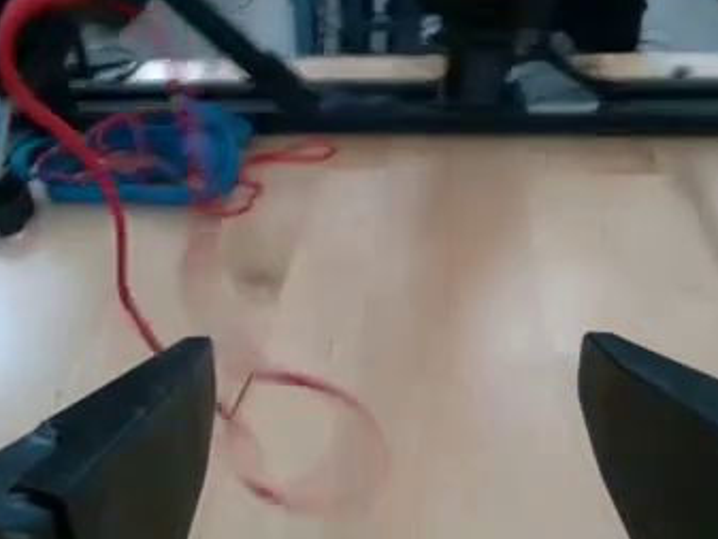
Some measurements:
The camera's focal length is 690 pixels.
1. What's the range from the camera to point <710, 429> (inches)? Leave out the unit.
3.0
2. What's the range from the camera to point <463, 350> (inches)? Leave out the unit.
13.4
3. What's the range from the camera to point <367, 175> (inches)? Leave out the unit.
19.5
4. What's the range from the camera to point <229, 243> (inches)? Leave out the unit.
16.8
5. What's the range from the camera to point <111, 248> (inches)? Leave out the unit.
16.8
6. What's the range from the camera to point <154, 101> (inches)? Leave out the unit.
23.4
